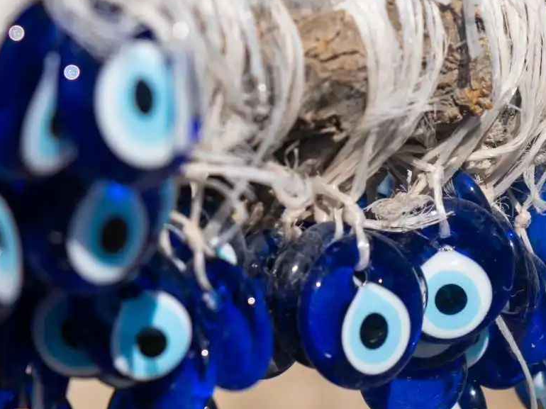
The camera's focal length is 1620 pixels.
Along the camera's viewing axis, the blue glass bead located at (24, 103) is 36 centimeters out.
